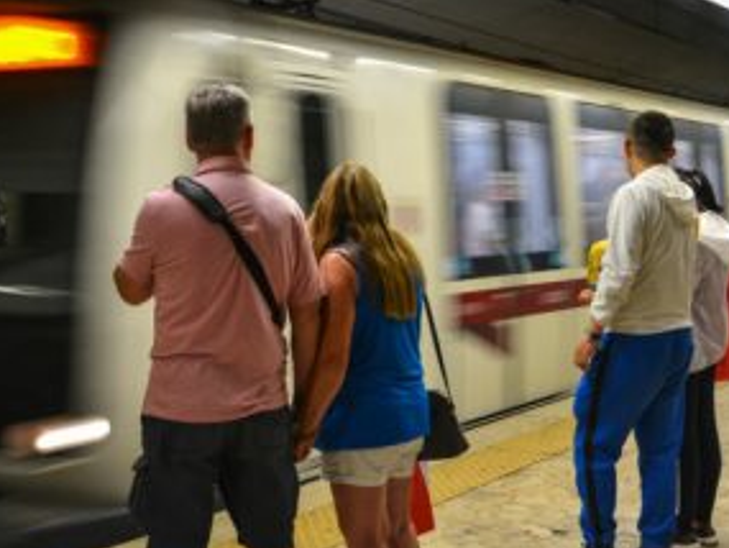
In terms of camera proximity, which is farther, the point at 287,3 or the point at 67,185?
the point at 287,3

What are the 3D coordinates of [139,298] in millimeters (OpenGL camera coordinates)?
(-601, -66, -3100)

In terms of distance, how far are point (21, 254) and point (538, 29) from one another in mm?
14967

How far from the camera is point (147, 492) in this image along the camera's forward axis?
3.06m

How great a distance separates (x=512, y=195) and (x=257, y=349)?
14.6ft

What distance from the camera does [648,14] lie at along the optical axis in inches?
729

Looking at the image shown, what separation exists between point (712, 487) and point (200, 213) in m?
2.79

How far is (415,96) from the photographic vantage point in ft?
21.2

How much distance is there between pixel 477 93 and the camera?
7.03 meters

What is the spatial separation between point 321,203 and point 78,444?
181 cm

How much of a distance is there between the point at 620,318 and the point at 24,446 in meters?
2.38

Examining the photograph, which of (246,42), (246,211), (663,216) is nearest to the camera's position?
(246,211)

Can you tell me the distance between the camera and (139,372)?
15.6 feet

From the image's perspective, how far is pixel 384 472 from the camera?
333 centimetres

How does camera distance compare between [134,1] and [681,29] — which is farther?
[681,29]

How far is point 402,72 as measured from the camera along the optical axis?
6383 mm

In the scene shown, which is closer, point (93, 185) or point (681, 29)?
point (93, 185)

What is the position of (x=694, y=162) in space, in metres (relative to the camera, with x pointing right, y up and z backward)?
(2.96, 1.00, -10.13)

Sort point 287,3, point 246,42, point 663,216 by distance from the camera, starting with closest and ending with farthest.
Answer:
point 663,216
point 246,42
point 287,3

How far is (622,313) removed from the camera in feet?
13.6

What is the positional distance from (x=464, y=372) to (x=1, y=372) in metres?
3.00

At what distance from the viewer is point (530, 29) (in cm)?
1845

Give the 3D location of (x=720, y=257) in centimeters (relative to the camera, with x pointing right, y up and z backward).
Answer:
(143, 7, -453)
